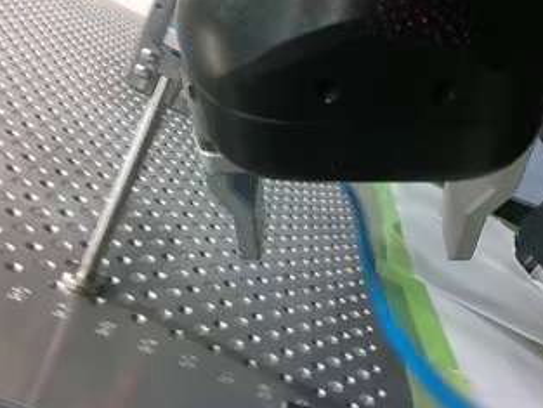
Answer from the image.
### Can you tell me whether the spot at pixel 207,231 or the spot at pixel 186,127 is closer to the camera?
The spot at pixel 207,231 is in front.

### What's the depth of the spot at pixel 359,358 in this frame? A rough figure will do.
It's roughly 32 cm from the lens.

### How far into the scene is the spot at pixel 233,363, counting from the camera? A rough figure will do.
I'd say 26 cm.

